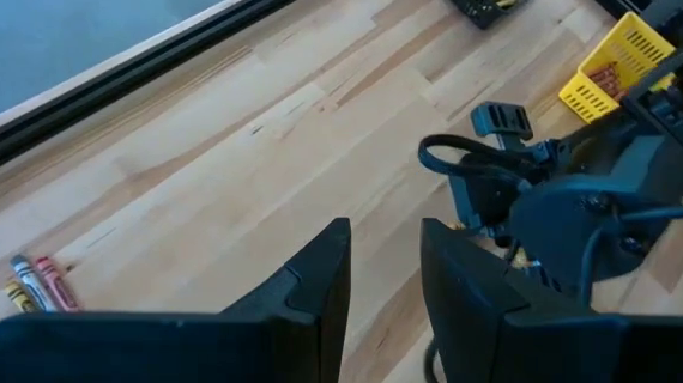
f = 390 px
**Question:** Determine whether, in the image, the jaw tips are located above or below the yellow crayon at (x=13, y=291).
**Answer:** In the image, the jaw tips are above the yellow crayon at (x=13, y=291).

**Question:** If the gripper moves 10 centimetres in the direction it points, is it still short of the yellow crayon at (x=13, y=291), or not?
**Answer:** yes

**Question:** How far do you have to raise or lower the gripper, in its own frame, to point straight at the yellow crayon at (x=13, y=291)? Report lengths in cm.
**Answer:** It's 13.7 centimetres down in the gripper's frame.

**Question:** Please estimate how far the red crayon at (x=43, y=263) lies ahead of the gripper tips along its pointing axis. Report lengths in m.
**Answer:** 0.170 metres ahead.

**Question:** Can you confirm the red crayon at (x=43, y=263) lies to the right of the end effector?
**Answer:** no

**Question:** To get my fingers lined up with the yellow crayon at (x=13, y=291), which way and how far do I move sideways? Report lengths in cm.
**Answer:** Maybe 27.7 centimetres to the left.

